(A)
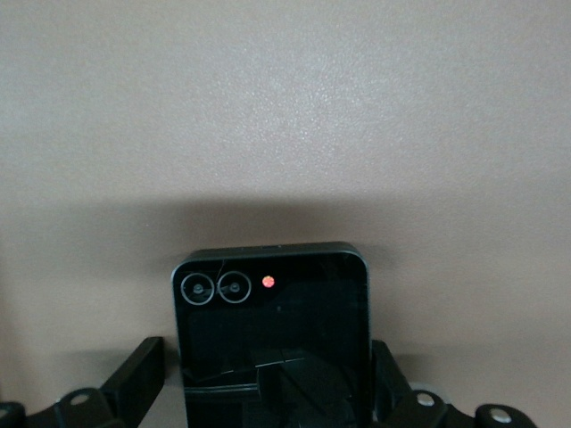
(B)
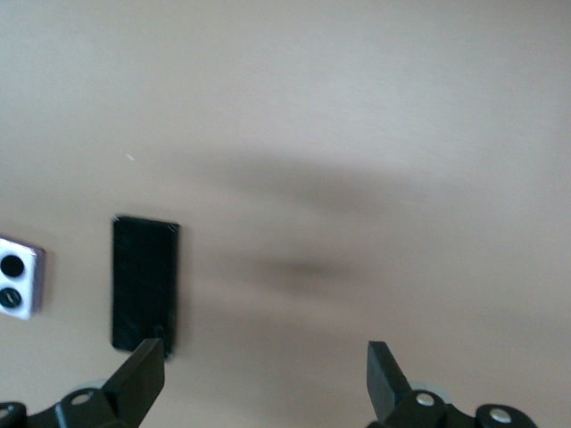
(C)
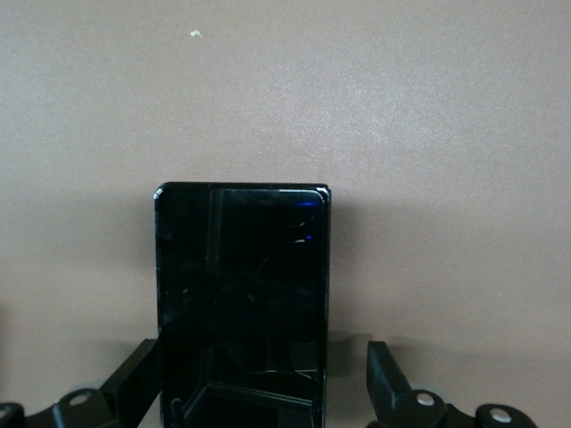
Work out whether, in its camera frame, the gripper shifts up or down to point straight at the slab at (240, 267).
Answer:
Looks like up.
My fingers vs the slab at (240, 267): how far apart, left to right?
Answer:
0.008 meters left to line up with the slab at (240, 267).
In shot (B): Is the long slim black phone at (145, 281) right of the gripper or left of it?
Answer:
left
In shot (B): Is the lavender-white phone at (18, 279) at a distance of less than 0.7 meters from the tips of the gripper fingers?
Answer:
Yes
